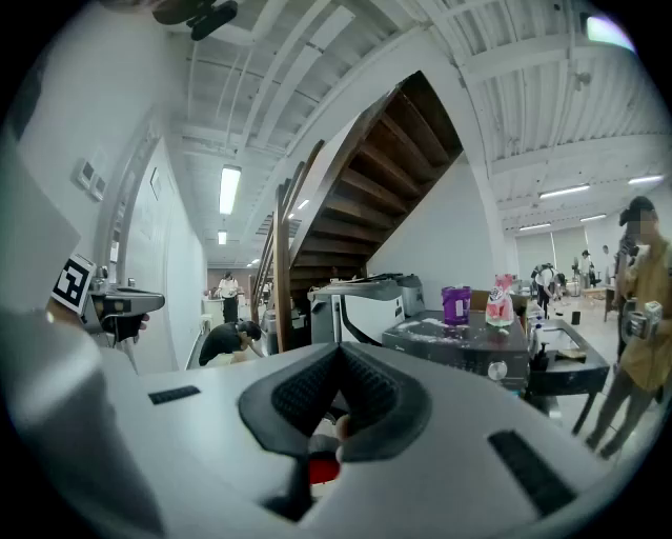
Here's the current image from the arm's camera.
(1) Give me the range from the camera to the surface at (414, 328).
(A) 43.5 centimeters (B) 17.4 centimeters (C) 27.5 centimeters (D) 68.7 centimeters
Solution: (D)
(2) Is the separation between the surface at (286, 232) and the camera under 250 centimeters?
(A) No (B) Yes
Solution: (B)
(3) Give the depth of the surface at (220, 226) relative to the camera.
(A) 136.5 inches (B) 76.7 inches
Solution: (A)
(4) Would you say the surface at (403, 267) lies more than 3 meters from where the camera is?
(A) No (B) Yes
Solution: (A)
